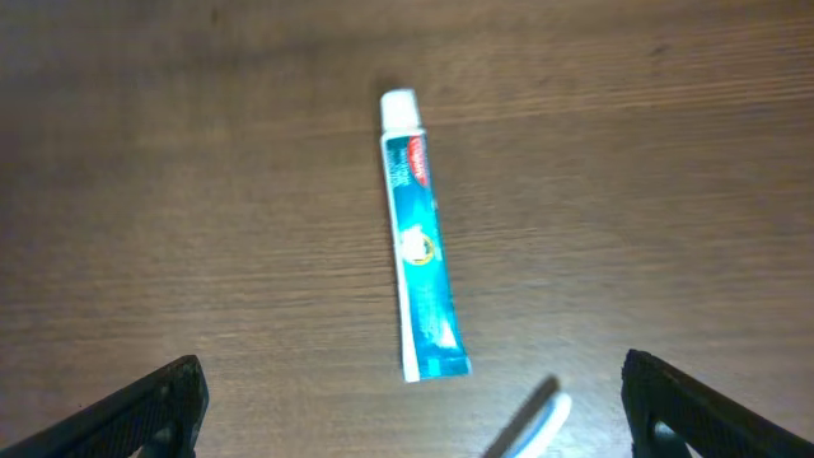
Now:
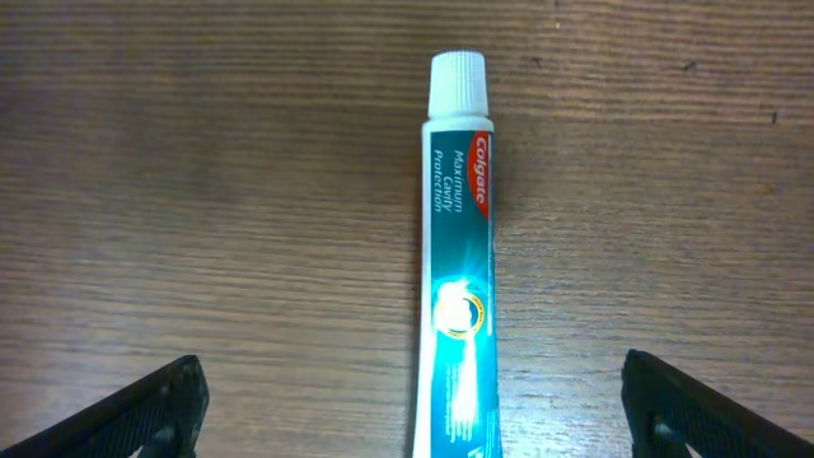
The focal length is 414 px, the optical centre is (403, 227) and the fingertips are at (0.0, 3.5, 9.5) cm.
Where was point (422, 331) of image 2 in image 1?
[397, 265]
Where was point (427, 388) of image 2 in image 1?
[406, 301]
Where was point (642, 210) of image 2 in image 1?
[532, 173]
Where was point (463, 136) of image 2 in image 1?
[404, 139]
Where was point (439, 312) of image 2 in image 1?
[405, 250]
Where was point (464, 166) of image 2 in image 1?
[406, 157]
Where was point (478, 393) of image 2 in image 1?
[438, 301]
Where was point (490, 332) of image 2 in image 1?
[440, 259]
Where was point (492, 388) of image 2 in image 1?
[447, 297]
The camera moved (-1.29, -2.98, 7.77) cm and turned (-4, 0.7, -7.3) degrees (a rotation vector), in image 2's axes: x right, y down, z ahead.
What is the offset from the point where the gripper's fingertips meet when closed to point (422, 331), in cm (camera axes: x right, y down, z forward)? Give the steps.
Same point in image 1: (397, 265)
Lens distortion: small
Without the rotation = (397, 265) rotated by (4, -0.7, 7.3) degrees = (389, 235)
Parallax in y = 235 - 331 = -96 px
Pixels from centre = 235 - 227 = 8 px
Depth = (focal length * move down - pixels from centre * move ahead) / parallax = (414 * (-2.98) - 8 * 7.77) / (-96) = (-1233.72 - 62.16) / (-96) = -1295.88 / (-96) = 13.5 cm
Right of the camera = (x - centre x) * depth / focal length = (422 - 403) * 13.5 / 414 = 0.6 cm
Down from the camera = (y - centre y) * depth / focal length = (331 - 227) * 13.5 / 414 = 3.4 cm
From the fingertips = (right, down, depth) - fingertips = (0.6, 3.4, 13.5) - (0.0, 3.5, 9.5) = (0.6, -0.1, 4.0) cm
Between the fingers? no
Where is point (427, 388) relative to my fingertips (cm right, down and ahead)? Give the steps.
Same point in image 1: (406, 301)
Lens distortion: small
Without the rotation = (406, 301) rotated by (4, -0.7, 7.3) degrees = (393, 271)
Parallax in y = 271 - 388 = -117 px
Pixels from centre = 271 - 227 = 44 px
Depth = (focal length * move down - pixels from centre * move ahead) / parallax = (414 * (-2.98) - 44 * 7.77) / (-117) = (-1233.72 - 341.88) / (-117) = -1575.6 / (-117) = 13.5 cm
Right of the camera = (x - centre x) * depth / focal length = (427 - 403) * 13.5 / 414 = 0.8 cm
Down from the camera = (y - centre y) * depth / focal length = (388 - 227) * 13.5 / 414 = 5.2 cm
From the fingertips = (right, down, depth) - fingertips = (0.8, 5.2, 13.5) - (0.0, 3.5, 9.5) = (0.8, 1.7, 4.0) cm
Between the fingers? no
